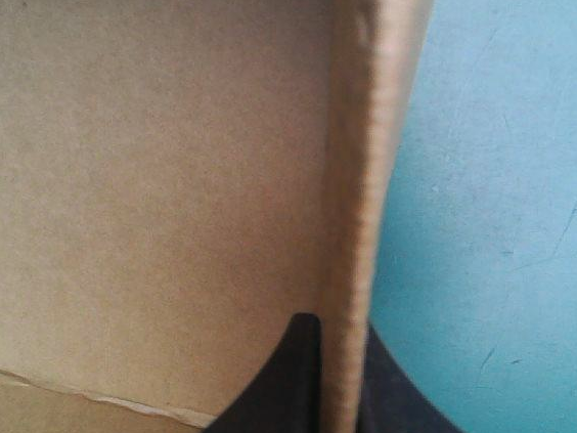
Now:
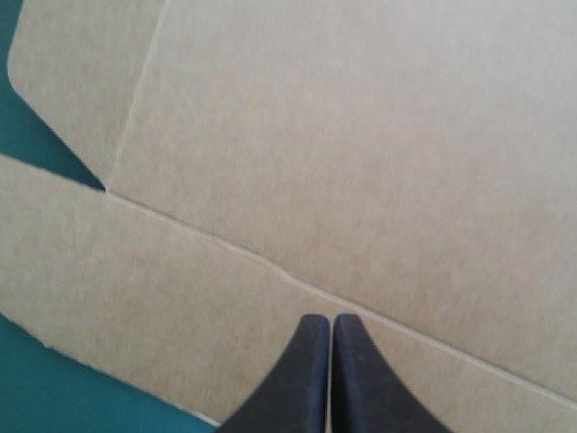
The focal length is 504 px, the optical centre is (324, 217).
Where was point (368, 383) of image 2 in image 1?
on the gripper
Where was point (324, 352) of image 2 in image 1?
on the gripper
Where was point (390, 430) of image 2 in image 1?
on the gripper
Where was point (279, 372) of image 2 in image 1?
on the gripper
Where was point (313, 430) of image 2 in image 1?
on the gripper
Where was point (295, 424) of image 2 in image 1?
on the gripper
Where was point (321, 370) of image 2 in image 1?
on the gripper
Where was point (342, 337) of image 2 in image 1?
on the gripper
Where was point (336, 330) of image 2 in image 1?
on the gripper
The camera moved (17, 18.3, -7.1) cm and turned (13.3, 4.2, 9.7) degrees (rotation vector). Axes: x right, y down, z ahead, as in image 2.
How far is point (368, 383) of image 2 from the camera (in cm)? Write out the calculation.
Same point in image 1: it moves with the camera, so can't triangulate
Estimated depth ~ 8.7 cm
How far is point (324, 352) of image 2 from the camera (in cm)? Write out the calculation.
Same point in image 1: it moves with the camera, so can't triangulate
Estimated depth ~ 9.9 cm
